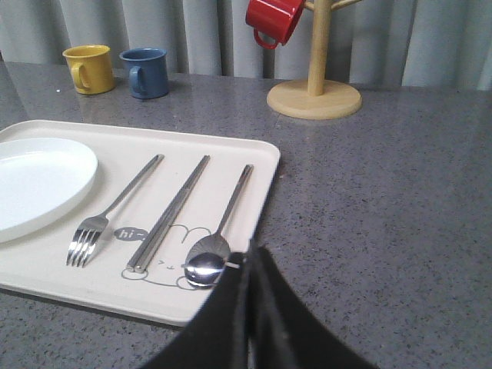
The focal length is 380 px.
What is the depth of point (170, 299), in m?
0.286
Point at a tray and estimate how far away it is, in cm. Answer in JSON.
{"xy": [157, 295], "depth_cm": 28.9}
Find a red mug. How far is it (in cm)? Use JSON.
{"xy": [274, 18], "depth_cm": 52.9}
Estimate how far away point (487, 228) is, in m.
0.346
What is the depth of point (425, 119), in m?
0.544
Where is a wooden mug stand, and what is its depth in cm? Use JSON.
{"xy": [315, 98], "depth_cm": 59.3}
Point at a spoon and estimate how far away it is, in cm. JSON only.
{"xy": [207, 255], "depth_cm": 30.8}
